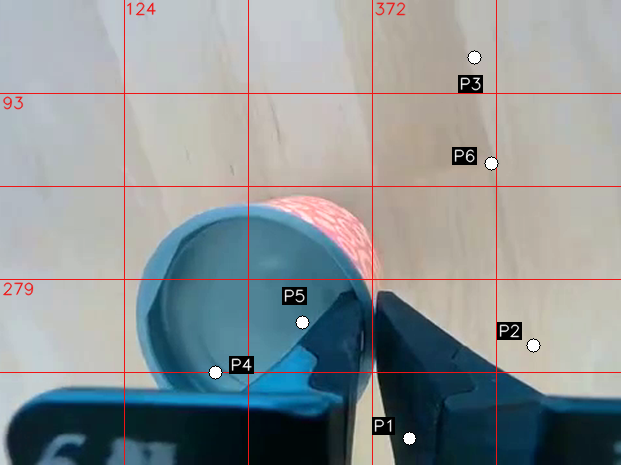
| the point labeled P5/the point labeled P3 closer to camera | point labeled P5 |
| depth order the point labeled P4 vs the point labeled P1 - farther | point labeled P4 |
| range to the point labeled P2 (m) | 0.18 |
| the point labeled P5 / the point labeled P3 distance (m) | 0.13 |
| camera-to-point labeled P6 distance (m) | 0.17 |
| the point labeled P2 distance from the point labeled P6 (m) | 0.08 |
